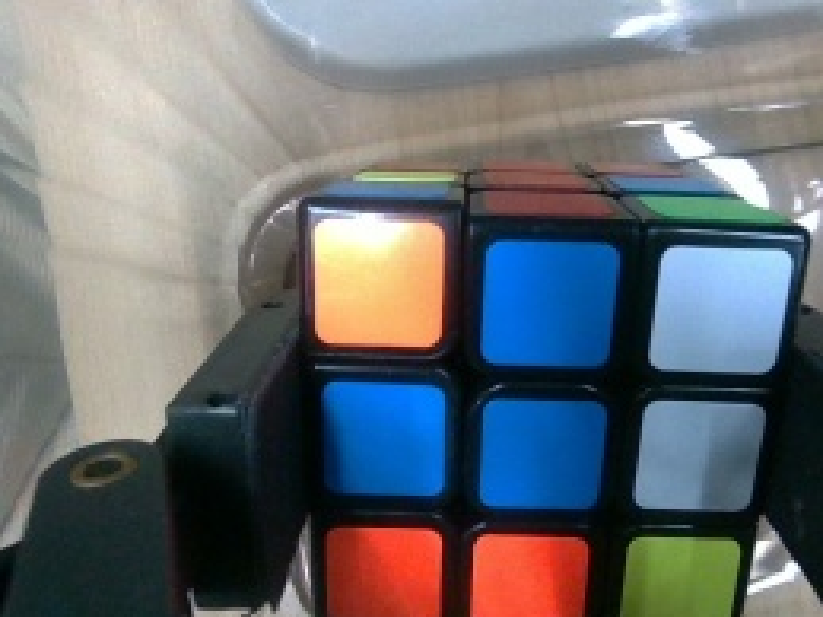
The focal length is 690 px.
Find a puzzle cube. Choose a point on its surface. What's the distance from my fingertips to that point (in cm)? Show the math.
Where the fingertips would meet: pixel (511, 345), depth ≈ 11.2 cm
Puzzle cube: pixel (379, 230), depth ≈ 8.6 cm
Ahead = object depth - fingertip depth = 8.6 - 11.2 = -2.6 cm
Right of the fingertips ≈ -1.8 cm
Down from the fingertips ≈ -1.6 cm
Distance = sqrt(ahead^2 + right^2 + down^2) = sqrt((-2.6)^2 + (-1.8)^2 + (-1.6)^2) = 3.5 cm
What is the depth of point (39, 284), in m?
0.180
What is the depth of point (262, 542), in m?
0.075
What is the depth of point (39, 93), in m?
0.170
